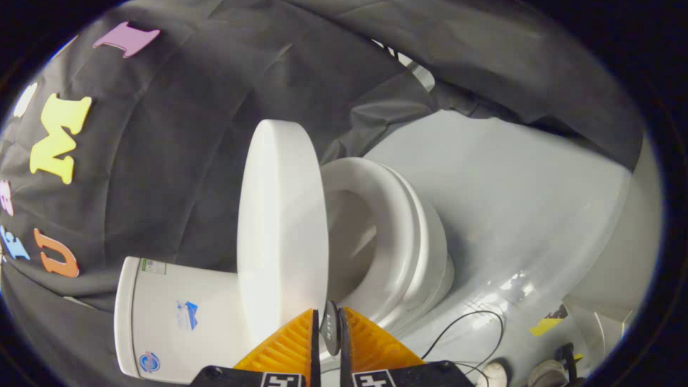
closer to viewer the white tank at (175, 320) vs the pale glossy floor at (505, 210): The white tank.
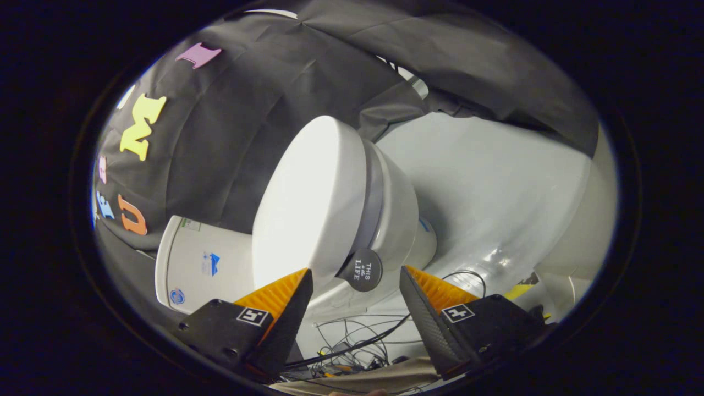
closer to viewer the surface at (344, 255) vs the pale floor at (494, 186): The surface at (344, 255).
